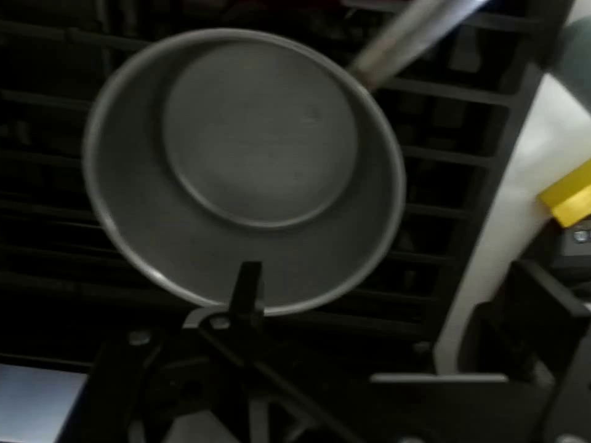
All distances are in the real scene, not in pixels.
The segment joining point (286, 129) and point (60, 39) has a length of 18 centimetres.
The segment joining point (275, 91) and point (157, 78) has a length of 9 centimetres.
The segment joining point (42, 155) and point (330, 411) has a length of 39 centimetres.
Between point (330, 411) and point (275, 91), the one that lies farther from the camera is point (275, 91).
